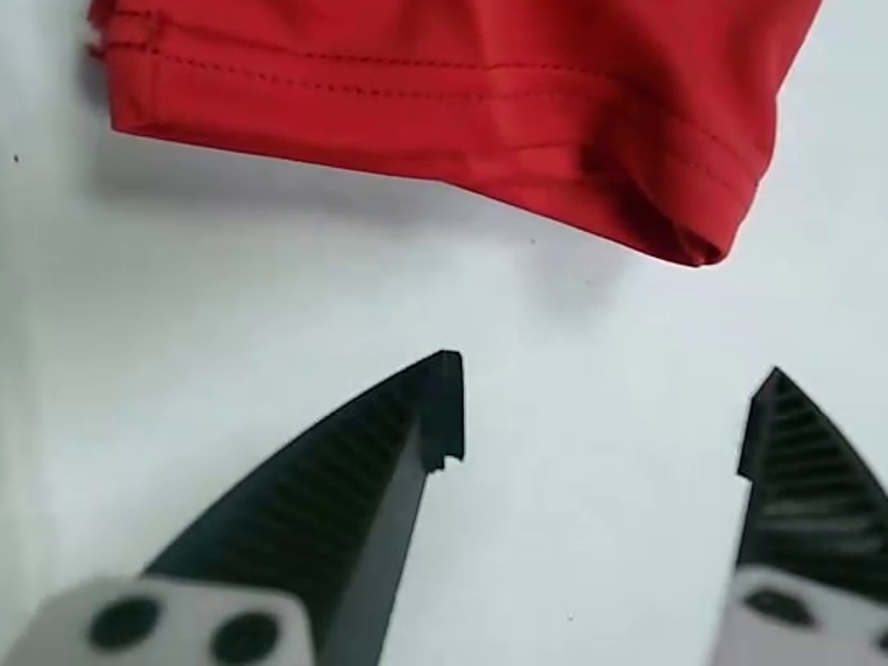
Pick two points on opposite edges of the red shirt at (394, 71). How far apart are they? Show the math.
Real span ≈ 13.1 cm
Edges: (106, 71), (788, 71)
Apparent span = 788 − 106 = 682 px
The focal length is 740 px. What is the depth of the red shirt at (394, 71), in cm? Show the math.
Distance = focal length × real span ÷ apparent span = 740 × 13.1 ÷ 682 = 14.2 cm
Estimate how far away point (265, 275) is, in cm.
16.4
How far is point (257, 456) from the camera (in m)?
0.17
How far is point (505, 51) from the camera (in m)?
0.14
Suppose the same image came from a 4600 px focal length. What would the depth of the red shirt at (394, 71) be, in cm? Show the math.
Distance = focal length × real span ÷ apparent span = 4600 × 13.1 ÷ 682 = 88.4 cm
